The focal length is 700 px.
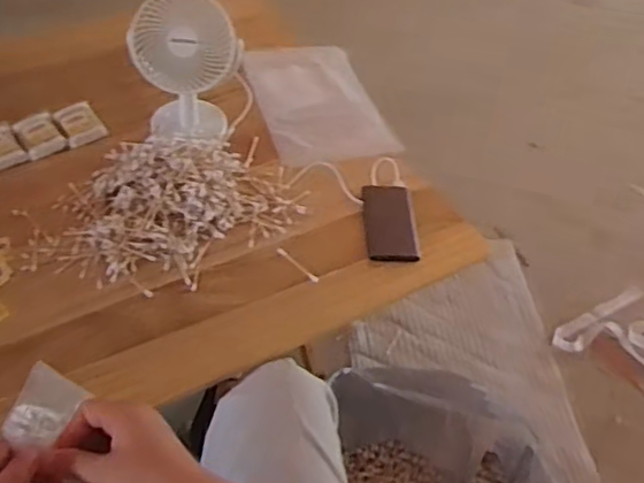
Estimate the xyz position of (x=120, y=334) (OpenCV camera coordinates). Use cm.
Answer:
(-24.9, 11.4, 86.8)

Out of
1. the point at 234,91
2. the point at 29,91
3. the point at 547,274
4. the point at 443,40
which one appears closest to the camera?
the point at 234,91

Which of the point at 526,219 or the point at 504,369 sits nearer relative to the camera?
the point at 504,369

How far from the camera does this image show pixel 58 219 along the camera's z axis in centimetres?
95.4

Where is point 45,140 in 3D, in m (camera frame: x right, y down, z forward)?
(-0.428, -0.156, 1.078)

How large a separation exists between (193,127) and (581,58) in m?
1.59

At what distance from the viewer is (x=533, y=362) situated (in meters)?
1.50

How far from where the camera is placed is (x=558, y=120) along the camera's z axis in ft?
6.64

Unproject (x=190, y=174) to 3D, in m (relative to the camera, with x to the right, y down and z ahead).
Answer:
(-0.182, -0.093, 0.966)

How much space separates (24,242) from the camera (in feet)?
3.08

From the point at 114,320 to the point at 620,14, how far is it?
7.011 feet

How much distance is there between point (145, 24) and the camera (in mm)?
950

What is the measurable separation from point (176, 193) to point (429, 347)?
746mm

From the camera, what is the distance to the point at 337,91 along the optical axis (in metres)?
1.19

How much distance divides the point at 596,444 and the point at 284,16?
1.48 metres

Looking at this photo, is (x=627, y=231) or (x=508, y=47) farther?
(x=508, y=47)

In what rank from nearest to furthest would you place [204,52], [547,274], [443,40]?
1. [204,52]
2. [547,274]
3. [443,40]

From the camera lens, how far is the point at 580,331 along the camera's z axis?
1.55 m

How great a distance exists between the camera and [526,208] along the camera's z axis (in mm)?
1794

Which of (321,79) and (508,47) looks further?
(508,47)

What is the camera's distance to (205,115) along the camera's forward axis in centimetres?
109.5

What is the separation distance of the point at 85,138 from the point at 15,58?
427 millimetres

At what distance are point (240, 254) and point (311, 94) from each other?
1.231 ft
